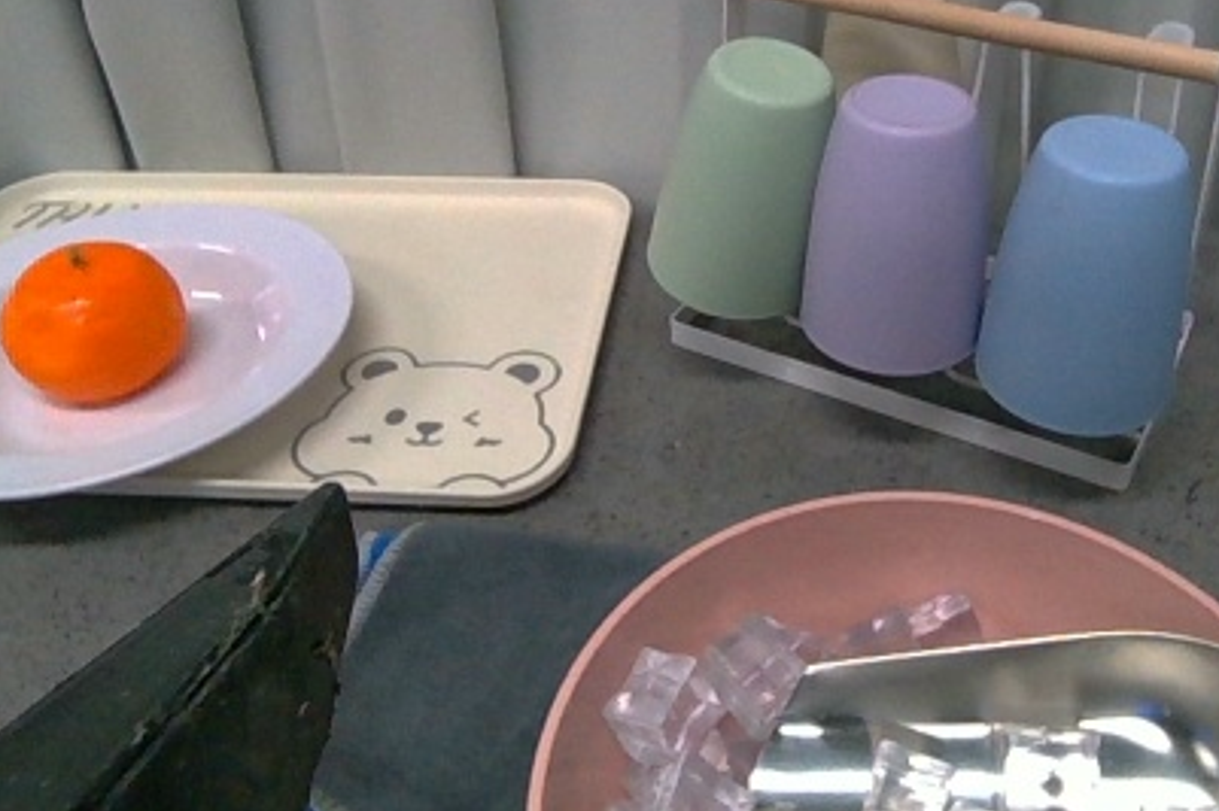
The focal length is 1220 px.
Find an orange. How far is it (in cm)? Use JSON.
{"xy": [95, 314], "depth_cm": 53.4}
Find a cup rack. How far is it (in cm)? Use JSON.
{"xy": [946, 405], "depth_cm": 54.1}
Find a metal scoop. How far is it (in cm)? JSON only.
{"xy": [1190, 715], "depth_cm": 29.9}
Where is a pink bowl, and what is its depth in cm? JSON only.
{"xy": [825, 563], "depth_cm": 37.1}
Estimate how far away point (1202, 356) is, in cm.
60.3
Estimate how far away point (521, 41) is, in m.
0.696
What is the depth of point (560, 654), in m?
0.425
